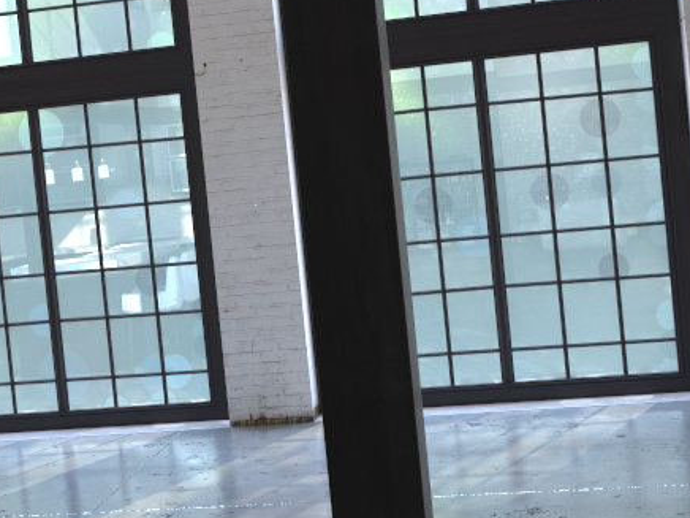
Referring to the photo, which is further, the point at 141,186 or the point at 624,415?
the point at 141,186

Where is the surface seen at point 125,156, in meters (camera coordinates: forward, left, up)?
(9.37, 1.48, 0.69)

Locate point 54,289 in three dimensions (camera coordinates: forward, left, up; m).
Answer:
(9.50, 1.99, -0.21)

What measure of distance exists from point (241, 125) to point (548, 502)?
3427 mm

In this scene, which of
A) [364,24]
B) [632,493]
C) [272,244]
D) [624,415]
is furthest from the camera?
[272,244]

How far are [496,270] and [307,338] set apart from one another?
1282 mm

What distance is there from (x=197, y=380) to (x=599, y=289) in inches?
106

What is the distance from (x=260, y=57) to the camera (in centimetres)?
888

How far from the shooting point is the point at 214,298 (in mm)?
9331

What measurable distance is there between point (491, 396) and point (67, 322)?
289cm

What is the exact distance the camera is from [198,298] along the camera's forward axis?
9.41 m

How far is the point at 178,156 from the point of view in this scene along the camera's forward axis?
9338mm

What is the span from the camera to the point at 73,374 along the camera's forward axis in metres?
9.56

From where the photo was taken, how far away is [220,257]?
9034 mm

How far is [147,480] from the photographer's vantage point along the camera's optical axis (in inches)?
306

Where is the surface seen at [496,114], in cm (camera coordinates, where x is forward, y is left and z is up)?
(906, -96, 92)

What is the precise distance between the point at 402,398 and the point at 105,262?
7.28 m

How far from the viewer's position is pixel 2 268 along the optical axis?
9555 millimetres

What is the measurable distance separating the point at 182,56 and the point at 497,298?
259 cm

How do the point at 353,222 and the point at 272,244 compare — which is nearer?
the point at 353,222

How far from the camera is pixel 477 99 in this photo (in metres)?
9.04

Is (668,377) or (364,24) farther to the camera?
(668,377)

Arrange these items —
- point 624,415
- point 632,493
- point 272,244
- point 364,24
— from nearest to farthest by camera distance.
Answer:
1. point 364,24
2. point 632,493
3. point 624,415
4. point 272,244
